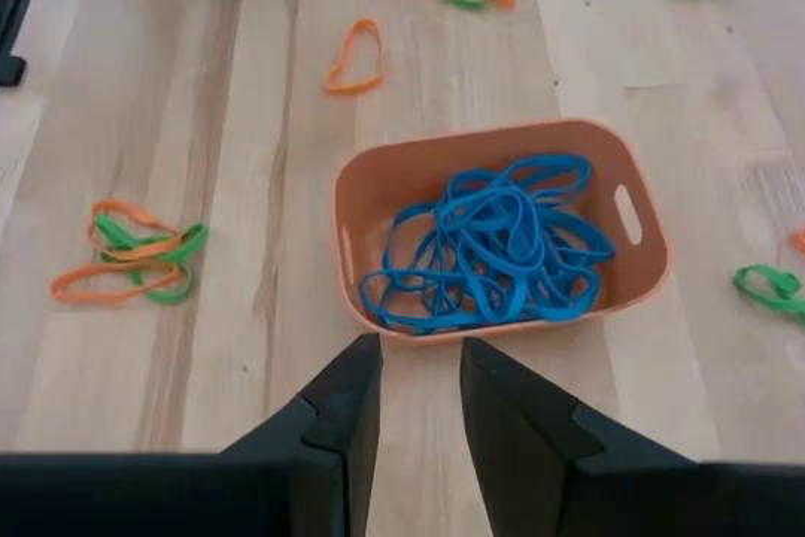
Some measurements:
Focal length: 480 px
**Question:** from the fingertips, is the orange basket at (494, 139) under 43 cm away
**Answer:** Yes

